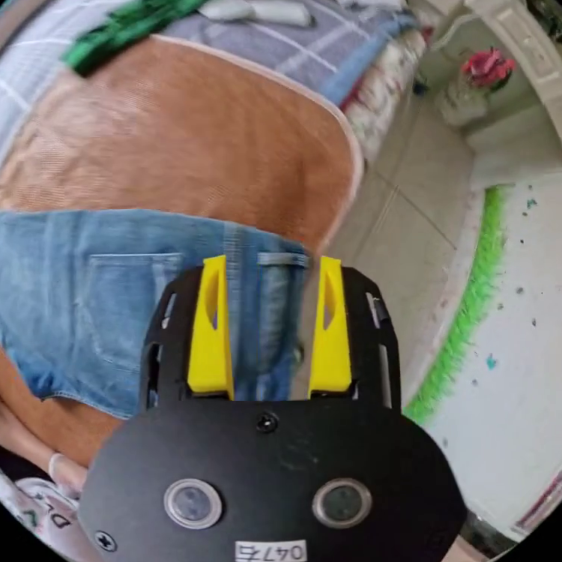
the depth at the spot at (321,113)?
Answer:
It's roughly 216 mm from the lens.
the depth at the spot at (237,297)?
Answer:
It's roughly 209 mm from the lens.
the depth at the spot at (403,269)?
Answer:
It's roughly 845 mm from the lens.
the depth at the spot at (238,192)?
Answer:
It's roughly 221 mm from the lens.
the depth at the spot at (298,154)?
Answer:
It's roughly 225 mm from the lens.
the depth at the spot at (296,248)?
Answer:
It's roughly 234 mm from the lens.
